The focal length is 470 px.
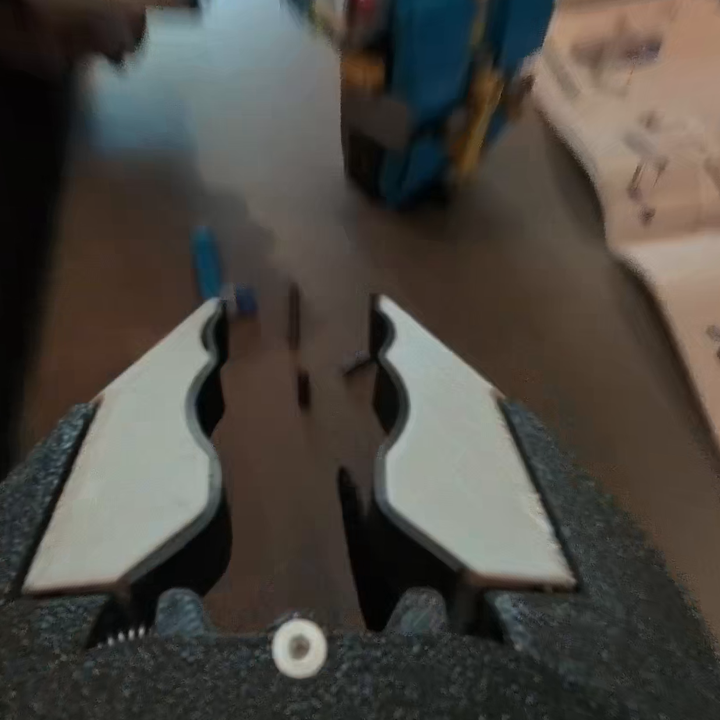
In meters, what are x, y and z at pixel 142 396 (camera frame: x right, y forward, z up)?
(-0.044, 0.089, -0.007)

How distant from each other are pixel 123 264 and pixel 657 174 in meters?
0.274

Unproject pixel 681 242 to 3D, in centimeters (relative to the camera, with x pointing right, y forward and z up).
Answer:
(14.9, 24.1, 5.6)

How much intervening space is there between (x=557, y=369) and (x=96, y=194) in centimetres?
26.4

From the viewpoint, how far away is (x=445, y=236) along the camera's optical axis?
0.250 meters

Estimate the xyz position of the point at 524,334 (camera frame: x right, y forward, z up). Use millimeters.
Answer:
(74, 230, 12)

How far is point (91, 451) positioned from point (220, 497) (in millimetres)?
25

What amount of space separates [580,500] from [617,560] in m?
0.010

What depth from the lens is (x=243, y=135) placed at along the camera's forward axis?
27.5 cm

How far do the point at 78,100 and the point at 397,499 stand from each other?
0.344 meters

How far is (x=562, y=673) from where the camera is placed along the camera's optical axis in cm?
5.7

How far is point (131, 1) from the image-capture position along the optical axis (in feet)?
0.498

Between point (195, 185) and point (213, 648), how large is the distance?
0.260 meters

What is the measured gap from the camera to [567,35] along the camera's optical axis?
0.307 m

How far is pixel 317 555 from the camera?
190 mm

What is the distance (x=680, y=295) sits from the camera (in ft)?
0.736

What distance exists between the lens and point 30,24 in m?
0.225

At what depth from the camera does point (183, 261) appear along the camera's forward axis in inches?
9.43
